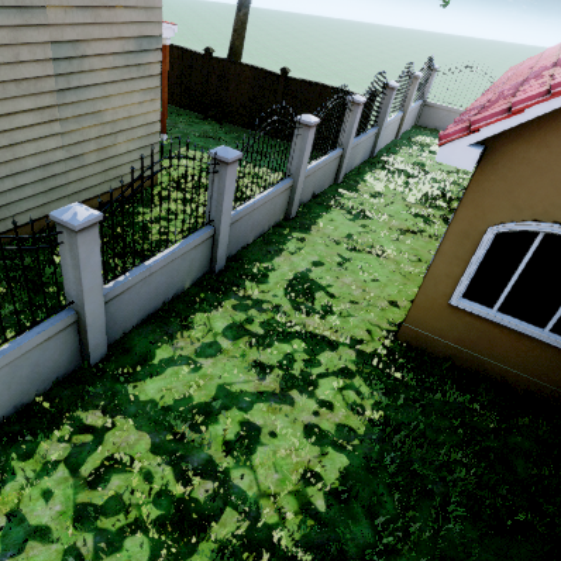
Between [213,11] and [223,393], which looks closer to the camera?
[223,393]

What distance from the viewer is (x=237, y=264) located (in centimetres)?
940

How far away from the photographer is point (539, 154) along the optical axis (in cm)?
621

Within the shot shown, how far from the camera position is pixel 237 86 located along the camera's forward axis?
16.8m

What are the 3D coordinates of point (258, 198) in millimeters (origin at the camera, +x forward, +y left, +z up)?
(9823, 516, 1690)

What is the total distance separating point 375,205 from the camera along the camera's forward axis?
526 inches

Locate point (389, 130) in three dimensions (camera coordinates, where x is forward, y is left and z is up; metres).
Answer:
(18.18, -3.98, 5.50)

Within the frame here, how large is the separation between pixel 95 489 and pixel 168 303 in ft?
12.1

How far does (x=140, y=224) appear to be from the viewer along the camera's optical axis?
10.0 meters

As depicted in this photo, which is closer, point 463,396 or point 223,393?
point 223,393

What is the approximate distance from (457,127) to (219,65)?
12661 millimetres

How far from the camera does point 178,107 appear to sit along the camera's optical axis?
18216 mm

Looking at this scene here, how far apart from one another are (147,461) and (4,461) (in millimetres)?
1642

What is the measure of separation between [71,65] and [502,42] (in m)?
83.7

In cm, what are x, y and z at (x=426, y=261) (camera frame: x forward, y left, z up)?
(1092, -331, 36)

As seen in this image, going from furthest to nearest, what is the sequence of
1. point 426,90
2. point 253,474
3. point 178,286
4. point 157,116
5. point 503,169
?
point 426,90, point 157,116, point 178,286, point 503,169, point 253,474

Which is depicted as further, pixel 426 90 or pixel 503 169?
pixel 426 90

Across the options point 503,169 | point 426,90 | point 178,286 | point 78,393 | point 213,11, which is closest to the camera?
point 78,393

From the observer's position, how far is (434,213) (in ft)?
44.6

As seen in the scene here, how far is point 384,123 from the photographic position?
16388 millimetres

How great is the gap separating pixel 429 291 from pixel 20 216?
24.8 feet

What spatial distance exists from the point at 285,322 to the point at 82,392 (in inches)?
144

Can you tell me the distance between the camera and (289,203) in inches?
451
